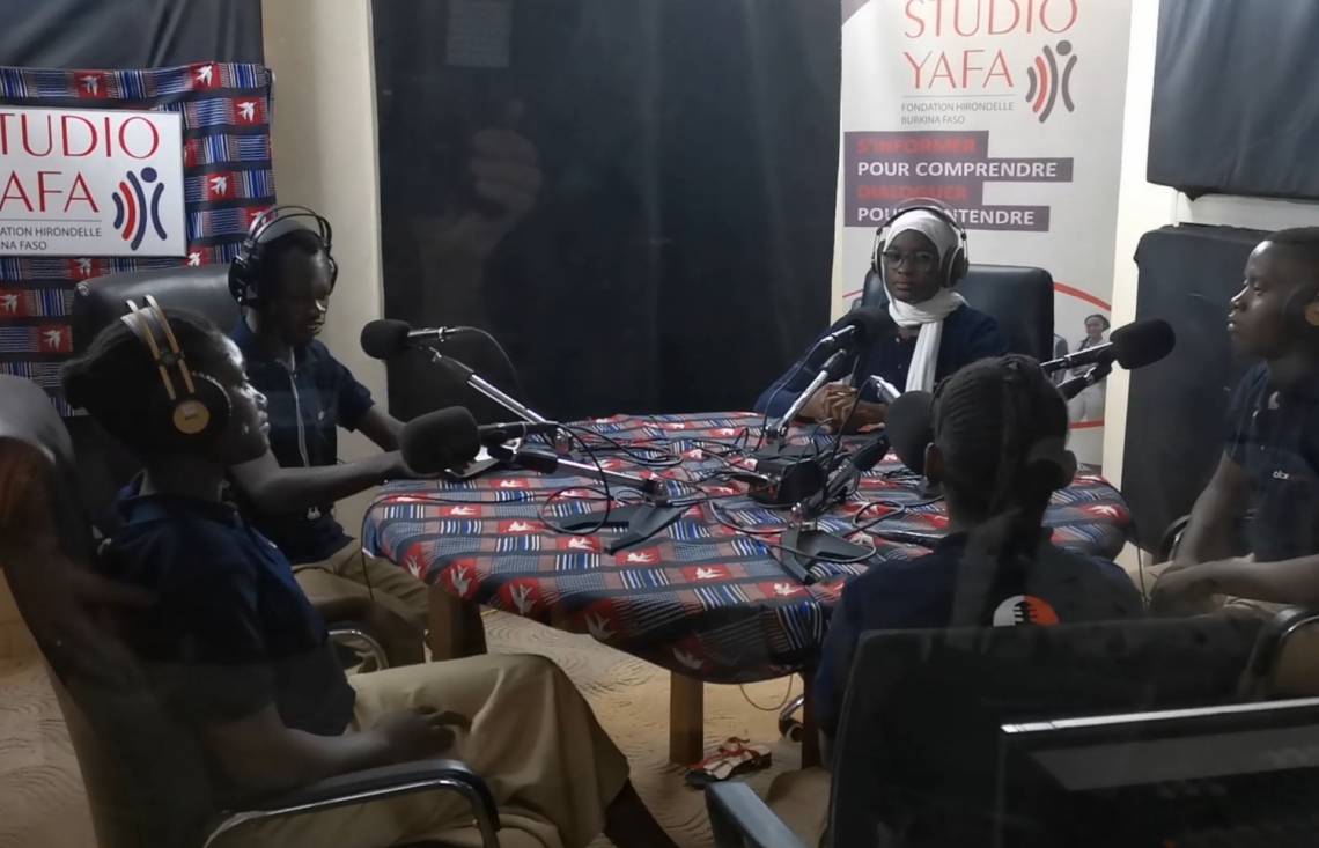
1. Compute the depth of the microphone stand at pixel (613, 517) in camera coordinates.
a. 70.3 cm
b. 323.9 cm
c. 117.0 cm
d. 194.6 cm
b
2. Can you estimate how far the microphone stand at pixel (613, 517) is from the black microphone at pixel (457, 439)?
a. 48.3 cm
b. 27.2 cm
a
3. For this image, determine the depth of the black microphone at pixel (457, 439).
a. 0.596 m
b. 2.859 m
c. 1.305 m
b
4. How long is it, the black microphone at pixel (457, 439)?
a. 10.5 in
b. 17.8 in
a
